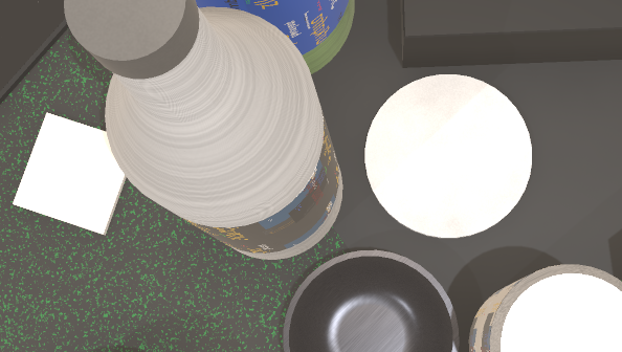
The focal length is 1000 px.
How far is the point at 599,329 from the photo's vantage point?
15.60 inches

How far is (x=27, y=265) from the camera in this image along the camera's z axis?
54.5 cm

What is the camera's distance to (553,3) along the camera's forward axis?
0.488m

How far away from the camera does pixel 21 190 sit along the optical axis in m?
0.548

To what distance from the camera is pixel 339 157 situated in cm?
54.0

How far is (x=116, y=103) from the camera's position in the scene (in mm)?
333

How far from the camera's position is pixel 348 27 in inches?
21.34

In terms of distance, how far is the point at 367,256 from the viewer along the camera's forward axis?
50.5 cm
